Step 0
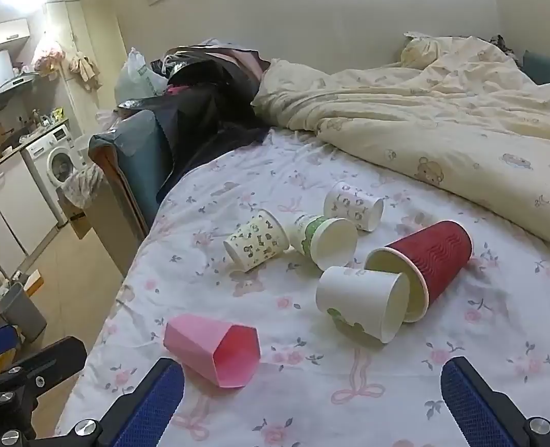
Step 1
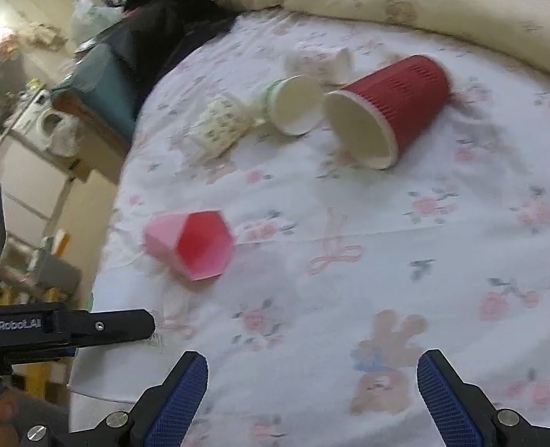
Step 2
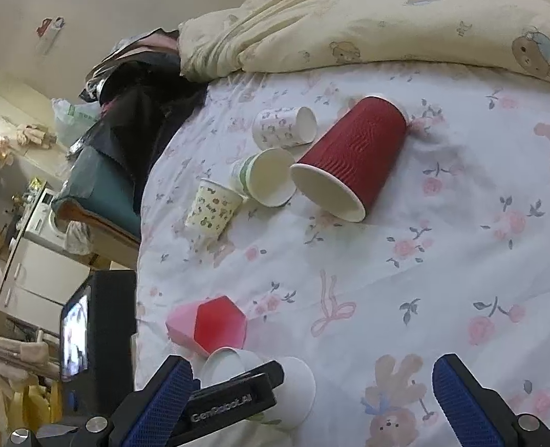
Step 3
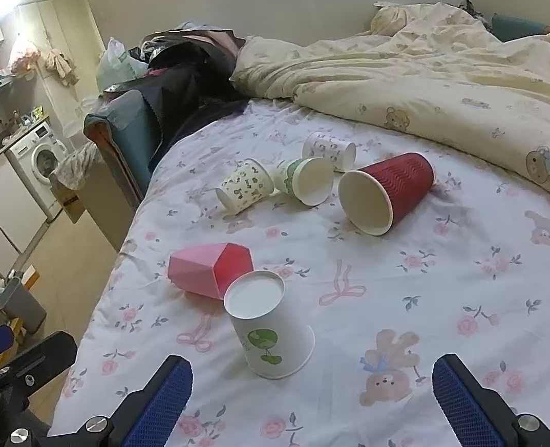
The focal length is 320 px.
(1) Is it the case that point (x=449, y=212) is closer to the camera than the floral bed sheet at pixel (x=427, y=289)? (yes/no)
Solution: No.
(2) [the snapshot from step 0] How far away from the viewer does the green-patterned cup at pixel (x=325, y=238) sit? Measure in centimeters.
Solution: 38.2 centimeters.
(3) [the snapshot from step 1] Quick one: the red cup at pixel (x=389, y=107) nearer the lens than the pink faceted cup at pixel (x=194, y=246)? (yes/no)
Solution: Yes.
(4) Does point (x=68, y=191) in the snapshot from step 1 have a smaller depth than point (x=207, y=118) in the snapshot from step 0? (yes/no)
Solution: No.
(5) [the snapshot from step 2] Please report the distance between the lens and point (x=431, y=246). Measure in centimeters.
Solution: 24.6 centimeters.
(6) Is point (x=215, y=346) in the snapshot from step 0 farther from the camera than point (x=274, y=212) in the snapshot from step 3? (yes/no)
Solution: No.
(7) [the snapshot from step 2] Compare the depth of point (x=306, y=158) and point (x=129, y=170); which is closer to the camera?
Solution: Point (x=306, y=158).
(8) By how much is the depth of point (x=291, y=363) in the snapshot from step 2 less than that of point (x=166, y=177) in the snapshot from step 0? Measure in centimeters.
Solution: 45.2 centimeters.
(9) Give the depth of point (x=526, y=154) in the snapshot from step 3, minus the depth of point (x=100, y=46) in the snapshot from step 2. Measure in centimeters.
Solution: -96.8 centimeters.
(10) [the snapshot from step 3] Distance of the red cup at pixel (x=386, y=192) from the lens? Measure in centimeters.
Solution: 33.9 centimeters.
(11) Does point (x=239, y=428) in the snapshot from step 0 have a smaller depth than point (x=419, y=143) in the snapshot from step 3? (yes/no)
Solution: Yes.
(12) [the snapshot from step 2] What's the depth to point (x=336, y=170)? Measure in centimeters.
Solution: 26.9 centimeters.
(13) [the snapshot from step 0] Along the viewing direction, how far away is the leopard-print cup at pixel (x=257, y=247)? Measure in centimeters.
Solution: 41.9 centimeters.
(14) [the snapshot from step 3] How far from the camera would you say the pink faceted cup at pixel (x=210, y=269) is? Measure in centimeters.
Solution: 32.0 centimeters.
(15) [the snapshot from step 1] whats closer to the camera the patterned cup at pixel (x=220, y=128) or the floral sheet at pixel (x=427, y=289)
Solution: The floral sheet.
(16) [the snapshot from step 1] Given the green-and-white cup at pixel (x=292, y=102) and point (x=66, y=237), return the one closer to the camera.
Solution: The green-and-white cup at pixel (x=292, y=102).
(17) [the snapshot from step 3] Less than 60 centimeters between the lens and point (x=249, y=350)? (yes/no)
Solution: Yes.
